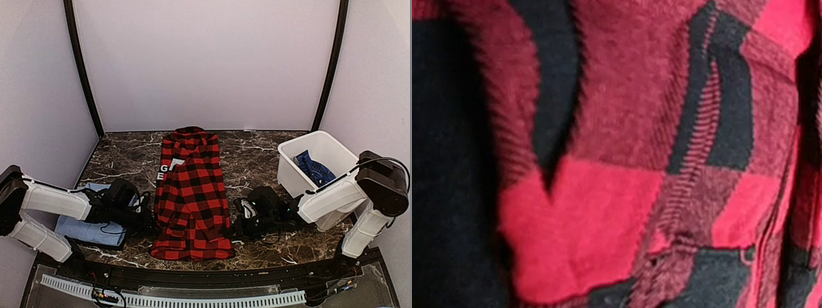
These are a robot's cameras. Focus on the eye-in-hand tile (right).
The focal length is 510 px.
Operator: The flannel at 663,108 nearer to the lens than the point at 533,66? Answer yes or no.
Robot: no
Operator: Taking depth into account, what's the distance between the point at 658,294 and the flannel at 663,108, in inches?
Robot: Around 1.6 inches, point to point.
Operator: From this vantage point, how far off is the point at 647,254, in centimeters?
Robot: 9.5 centimeters from the camera.
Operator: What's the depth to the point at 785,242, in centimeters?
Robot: Around 19.0 centimeters.
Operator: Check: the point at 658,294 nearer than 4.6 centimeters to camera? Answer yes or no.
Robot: no
